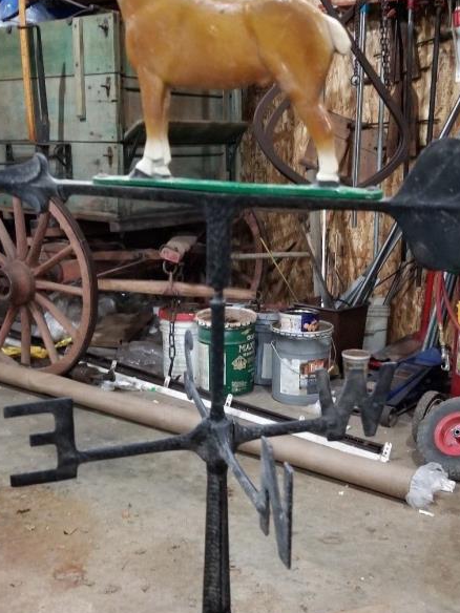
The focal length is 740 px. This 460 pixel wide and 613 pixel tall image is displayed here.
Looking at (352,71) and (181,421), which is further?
(352,71)

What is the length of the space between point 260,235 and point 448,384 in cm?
155

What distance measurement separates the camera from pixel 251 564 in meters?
2.25

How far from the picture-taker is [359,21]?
390cm

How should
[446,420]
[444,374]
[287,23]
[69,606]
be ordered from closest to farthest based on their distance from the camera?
1. [287,23]
2. [69,606]
3. [446,420]
4. [444,374]

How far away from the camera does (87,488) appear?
2.72 meters

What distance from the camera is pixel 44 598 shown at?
2074mm

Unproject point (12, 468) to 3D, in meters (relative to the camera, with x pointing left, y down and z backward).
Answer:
(0.84, 0.63, -2.86)

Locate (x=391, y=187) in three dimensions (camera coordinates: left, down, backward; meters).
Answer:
(-0.91, -0.67, -4.19)

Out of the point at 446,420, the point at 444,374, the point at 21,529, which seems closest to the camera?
the point at 21,529

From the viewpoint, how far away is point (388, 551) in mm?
2314

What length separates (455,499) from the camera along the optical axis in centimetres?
266

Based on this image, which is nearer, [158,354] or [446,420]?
[446,420]

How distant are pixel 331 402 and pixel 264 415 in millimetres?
2128

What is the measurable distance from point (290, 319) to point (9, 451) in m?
1.38

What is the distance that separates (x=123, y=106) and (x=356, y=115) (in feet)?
4.10

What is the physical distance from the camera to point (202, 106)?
3.99 metres

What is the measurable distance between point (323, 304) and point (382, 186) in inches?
33.6

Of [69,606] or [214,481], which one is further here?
[69,606]

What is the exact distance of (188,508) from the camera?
102 inches

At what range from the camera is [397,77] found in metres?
3.88

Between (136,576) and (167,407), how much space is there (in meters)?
1.06

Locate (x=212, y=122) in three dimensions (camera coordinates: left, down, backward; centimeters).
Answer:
(9, -94, -381)
